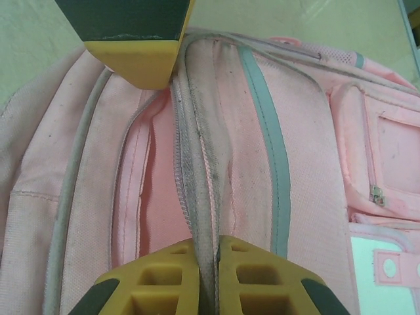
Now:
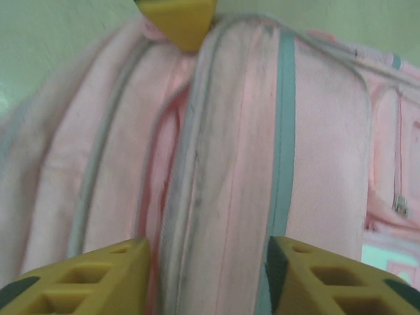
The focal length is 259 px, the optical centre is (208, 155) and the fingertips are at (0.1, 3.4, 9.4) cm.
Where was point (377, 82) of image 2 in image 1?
[340, 81]
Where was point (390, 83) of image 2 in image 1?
[352, 80]
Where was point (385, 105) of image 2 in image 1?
[349, 102]
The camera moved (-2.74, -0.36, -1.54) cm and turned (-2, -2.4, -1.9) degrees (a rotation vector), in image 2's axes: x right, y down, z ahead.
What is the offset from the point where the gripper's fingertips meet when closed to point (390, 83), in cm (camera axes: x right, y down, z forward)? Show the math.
Same point in image 1: (352, 80)
Lens distortion: small
Without the rotation = (352, 80) rotated by (2, 2.4, 1.9) degrees = (371, 73)
Parallax in x = 371 - 390 = -19 px
Pixels from centre = 371 - 208 = 163 px
Depth = (focal length × move right - pixels from centre × move ahead) / parallax = (259 × (-2.74) - 163 × (-1.54)) / (-19) = (-709.66 - (-251.02)) / (-19) = -458.64 / (-19) = 24.1 cm
Right of the camera ≈ 17.1 cm
Down from the camera ≈ -6.9 cm
From the fingertips = (right, down, depth) - fingertips = (17.1, -6.9, 24.1) - (0.1, 3.4, 9.4) = (17.0, -10.3, 14.7) cm
Would closing now pinch that exact spot? no
